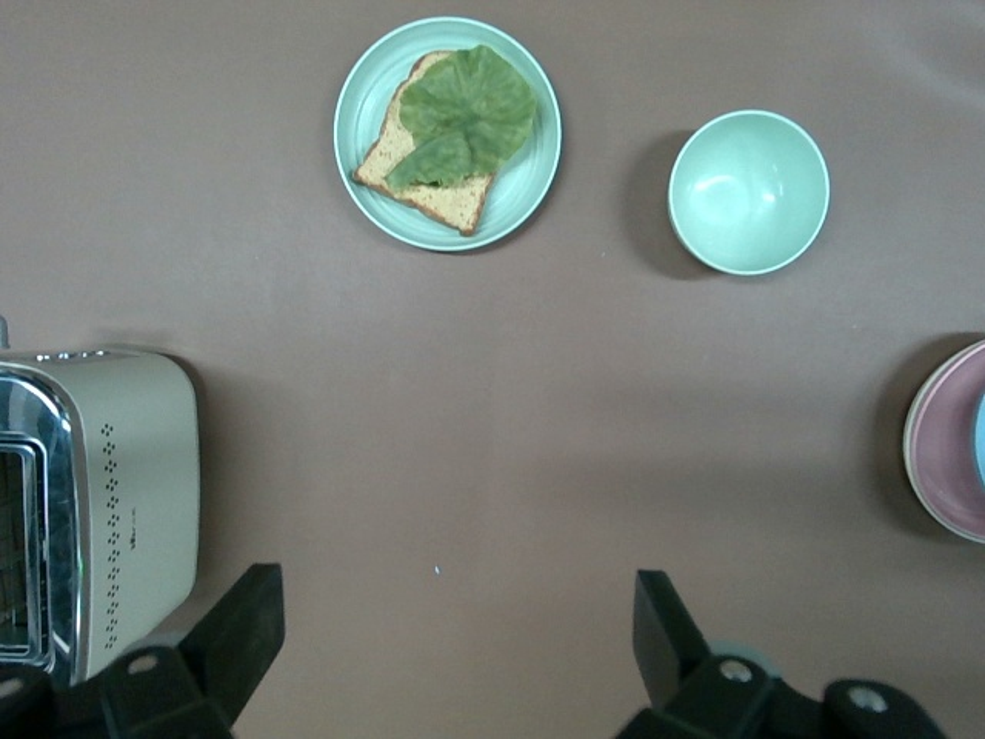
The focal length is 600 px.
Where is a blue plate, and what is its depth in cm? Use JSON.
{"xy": [520, 185], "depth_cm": 53.8}
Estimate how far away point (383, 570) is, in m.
0.577
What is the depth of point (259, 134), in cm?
54.3
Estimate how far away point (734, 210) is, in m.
0.540
